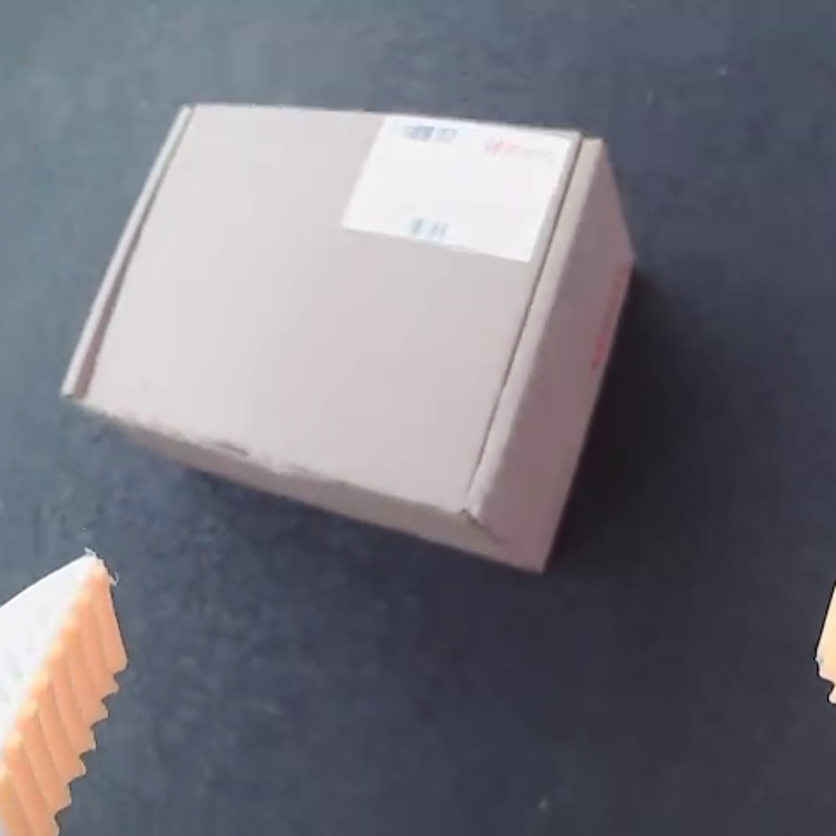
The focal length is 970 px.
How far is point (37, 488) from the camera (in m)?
0.441
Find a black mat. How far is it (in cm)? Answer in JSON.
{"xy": [761, 262], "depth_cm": 37.0}
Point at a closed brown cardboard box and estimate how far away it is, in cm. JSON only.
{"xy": [328, 333], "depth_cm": 30.8}
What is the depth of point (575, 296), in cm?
31.4
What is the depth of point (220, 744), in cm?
37.0
